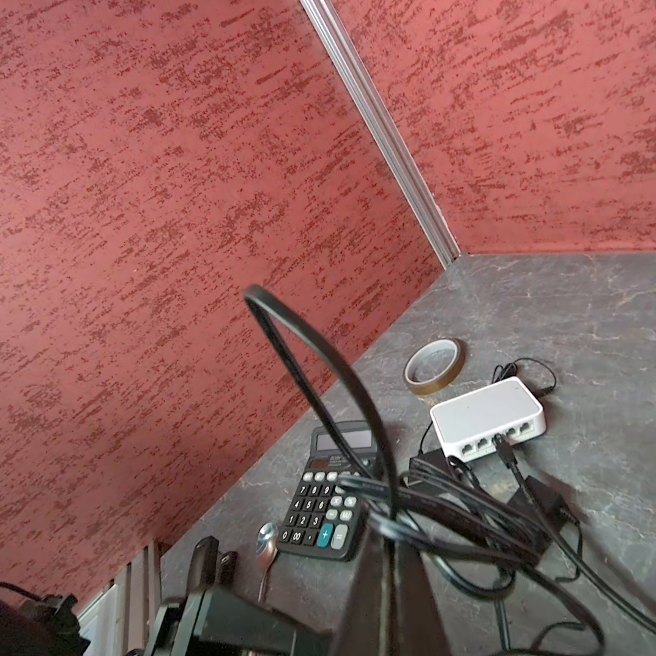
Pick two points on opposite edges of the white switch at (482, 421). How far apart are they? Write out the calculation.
Real span ~ 10.8 cm
Opposite edges: (437, 438), (539, 401)
Span in the image = sqrt((539 - 437)**2 + (438 - 401)**2) = 109 px
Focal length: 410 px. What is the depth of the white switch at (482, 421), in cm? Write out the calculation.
Distance = focal length * real span / span in the image = 410 * 10.8 / 109 = 40.6 cm
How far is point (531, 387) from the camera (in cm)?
46.7
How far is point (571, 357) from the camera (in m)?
0.47
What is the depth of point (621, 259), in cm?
54.8
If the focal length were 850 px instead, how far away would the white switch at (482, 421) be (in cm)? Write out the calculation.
Distance = focal length * real span / span in the image = 850 * 10.8 / 109 = 84.2 cm
